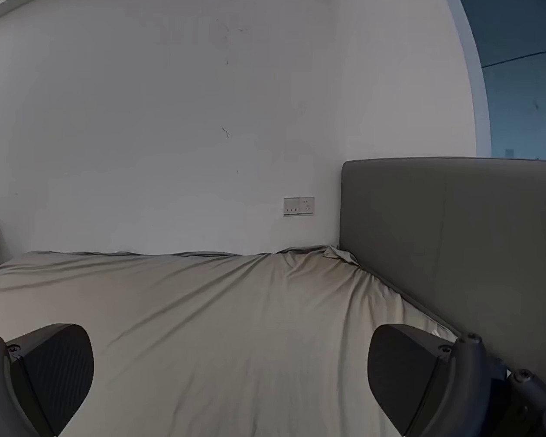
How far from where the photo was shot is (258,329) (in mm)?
676

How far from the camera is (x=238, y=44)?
3.659 feet

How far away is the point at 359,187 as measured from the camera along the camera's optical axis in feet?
3.863

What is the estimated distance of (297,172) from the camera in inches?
52.10

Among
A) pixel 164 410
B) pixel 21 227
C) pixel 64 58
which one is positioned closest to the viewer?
pixel 164 410

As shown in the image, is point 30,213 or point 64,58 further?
point 30,213

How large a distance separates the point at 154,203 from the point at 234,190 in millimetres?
429

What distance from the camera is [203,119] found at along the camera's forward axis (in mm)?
1159

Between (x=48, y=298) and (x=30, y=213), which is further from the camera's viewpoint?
(x=30, y=213)

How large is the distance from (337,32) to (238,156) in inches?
39.66

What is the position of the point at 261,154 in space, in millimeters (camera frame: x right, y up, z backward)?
(-55, 336, -1262)

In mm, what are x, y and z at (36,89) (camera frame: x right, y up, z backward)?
(-1379, 789, -858)

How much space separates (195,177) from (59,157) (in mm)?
830

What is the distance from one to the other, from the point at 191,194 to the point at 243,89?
623 mm

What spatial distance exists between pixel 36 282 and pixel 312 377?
115.4 centimetres

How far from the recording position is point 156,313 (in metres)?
0.695

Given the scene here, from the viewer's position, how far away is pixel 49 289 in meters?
0.690

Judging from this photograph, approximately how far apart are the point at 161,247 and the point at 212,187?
43.6 centimetres

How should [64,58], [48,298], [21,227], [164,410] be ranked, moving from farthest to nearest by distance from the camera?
[21,227]
[64,58]
[48,298]
[164,410]

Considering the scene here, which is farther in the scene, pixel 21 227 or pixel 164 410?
pixel 21 227

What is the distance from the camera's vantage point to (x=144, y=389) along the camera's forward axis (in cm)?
39.5

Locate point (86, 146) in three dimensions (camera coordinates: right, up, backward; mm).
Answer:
(-994, 393, -1030)

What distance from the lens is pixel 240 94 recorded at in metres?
1.177
